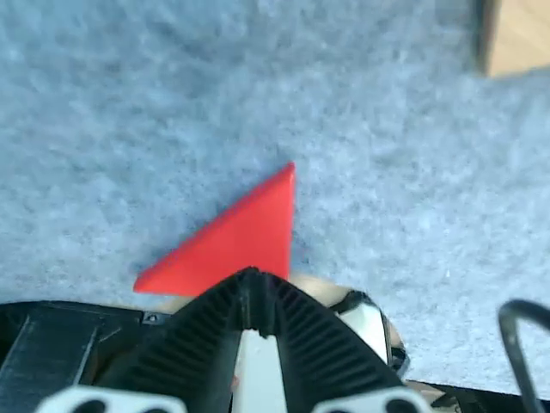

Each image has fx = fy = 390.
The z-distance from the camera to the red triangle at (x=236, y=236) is 14 cm.
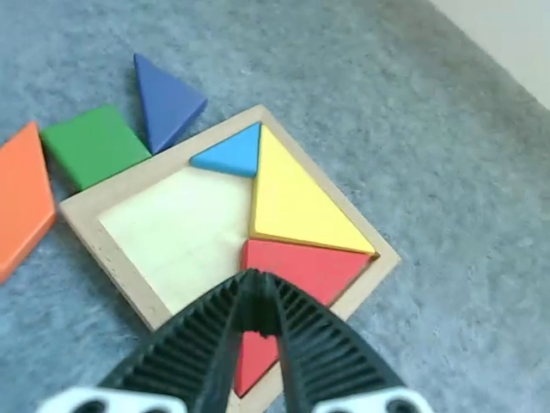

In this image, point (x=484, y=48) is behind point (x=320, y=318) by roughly 27 cm.
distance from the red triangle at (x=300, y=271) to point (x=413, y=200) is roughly 10 cm
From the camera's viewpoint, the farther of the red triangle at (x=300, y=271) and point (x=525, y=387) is point (x=525, y=387).
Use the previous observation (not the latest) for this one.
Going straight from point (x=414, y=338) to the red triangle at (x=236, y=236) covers 12 cm.
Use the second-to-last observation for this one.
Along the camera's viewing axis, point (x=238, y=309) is 11 cm out.
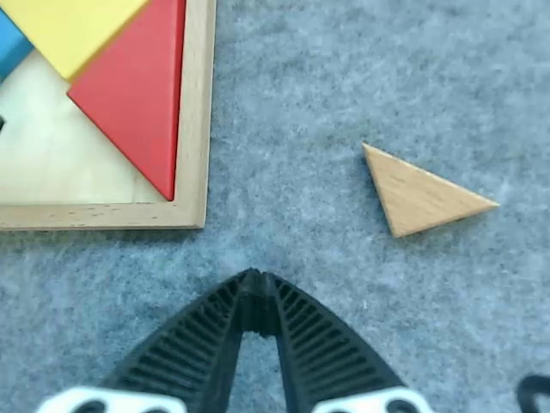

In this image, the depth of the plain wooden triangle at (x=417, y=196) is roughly 13 cm.
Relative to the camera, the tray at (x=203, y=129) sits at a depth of 15 cm.
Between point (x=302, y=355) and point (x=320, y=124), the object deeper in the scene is point (x=320, y=124).
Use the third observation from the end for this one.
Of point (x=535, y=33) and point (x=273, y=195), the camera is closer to point (x=535, y=33).
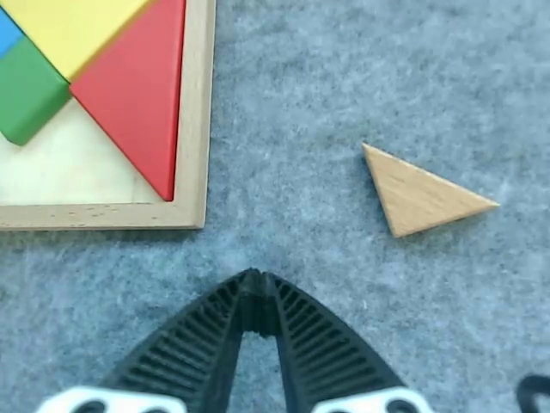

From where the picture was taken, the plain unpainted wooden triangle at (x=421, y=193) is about 13 cm away.
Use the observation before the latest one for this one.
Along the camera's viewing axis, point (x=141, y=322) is 14 cm out.
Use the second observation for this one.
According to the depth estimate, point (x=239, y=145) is 21 cm from the camera.
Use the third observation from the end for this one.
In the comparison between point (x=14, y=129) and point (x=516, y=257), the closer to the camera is point (x=14, y=129).
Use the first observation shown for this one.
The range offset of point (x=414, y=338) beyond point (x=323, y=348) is 12 cm.
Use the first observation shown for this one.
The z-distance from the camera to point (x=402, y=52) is 10 cm.
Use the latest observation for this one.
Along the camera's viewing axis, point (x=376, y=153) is 13 cm out.
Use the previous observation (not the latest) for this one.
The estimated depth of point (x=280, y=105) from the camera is 15 cm.
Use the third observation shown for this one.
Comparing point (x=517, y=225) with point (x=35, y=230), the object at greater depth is point (x=35, y=230).
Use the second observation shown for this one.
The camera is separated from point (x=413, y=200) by 25 cm.
